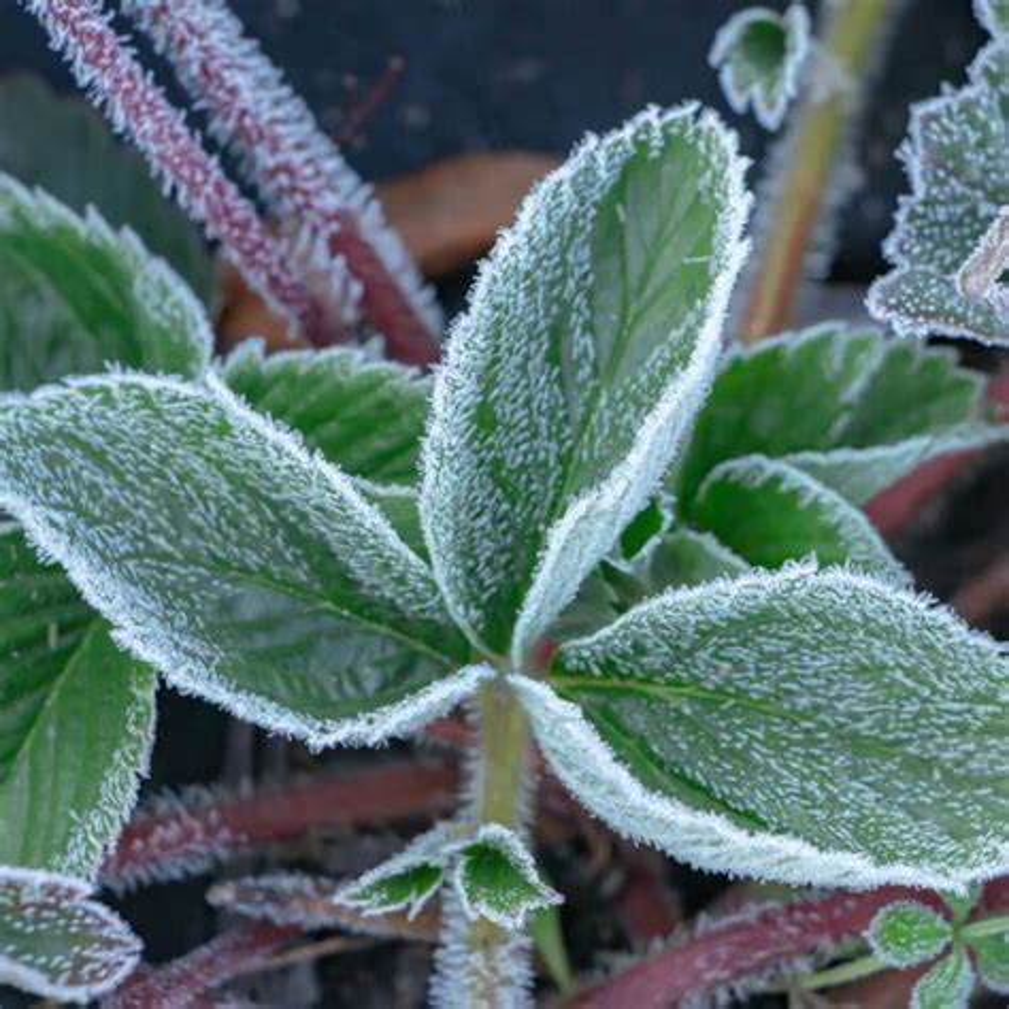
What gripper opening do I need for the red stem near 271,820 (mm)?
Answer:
About 7 mm.
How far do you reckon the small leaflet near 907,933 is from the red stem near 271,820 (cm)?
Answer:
They're about 9.5 cm apart.
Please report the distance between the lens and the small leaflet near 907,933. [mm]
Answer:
The depth is 299 mm.
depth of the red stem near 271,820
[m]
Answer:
I'd estimate 0.358 m.
